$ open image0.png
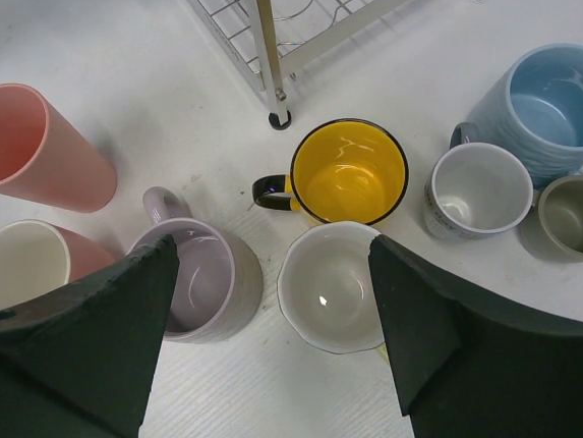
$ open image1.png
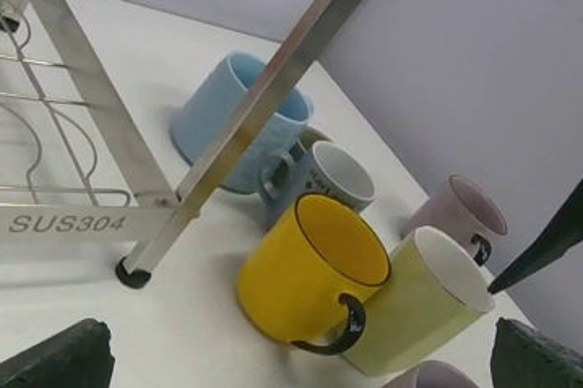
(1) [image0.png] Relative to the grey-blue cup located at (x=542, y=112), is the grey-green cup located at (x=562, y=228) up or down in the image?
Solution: down
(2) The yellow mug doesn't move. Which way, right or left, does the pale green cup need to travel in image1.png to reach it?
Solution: left
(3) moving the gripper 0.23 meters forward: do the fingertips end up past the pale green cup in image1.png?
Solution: yep
